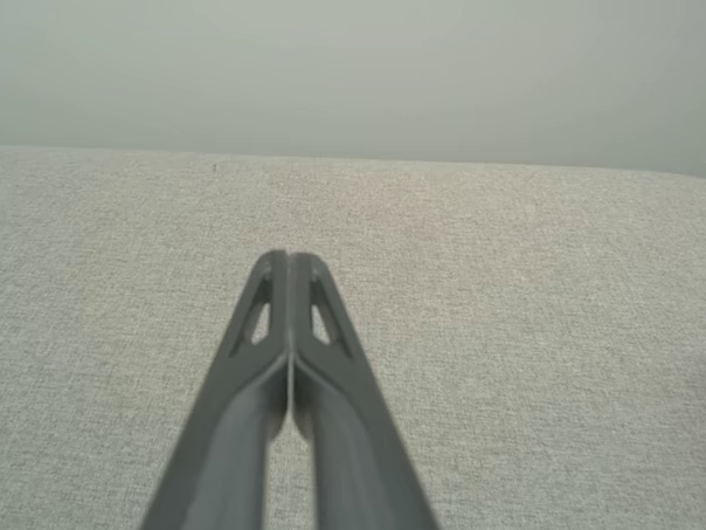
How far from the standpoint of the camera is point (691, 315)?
0.358 metres

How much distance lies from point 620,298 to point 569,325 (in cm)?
4.5

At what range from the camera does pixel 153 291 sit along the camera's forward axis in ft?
1.069

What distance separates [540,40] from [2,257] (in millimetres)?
544

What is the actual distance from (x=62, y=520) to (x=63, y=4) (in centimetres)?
58.9

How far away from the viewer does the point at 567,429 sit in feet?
0.939

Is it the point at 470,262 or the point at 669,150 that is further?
the point at 669,150

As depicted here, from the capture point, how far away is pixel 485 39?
607 mm

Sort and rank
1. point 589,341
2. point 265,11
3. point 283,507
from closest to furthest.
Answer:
point 283,507 → point 589,341 → point 265,11

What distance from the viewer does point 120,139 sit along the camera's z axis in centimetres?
71.5

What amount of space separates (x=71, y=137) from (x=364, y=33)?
1.357ft

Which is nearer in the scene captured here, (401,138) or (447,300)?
(447,300)

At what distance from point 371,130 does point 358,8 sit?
0.478 feet

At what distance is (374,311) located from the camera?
0.331 metres

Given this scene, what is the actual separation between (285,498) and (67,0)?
61.0 cm

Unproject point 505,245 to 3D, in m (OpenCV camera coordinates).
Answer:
(0.098, -0.014, 0.393)

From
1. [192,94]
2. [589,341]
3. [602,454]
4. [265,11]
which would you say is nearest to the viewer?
[602,454]

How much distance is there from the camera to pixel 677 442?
287mm

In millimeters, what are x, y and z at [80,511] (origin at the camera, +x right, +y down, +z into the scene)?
(-112, 102, 231)

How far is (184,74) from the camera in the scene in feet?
2.132

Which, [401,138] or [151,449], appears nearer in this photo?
[151,449]

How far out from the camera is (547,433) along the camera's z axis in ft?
0.931

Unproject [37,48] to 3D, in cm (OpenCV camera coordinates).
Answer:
(-38.5, -26.5, 63.7)
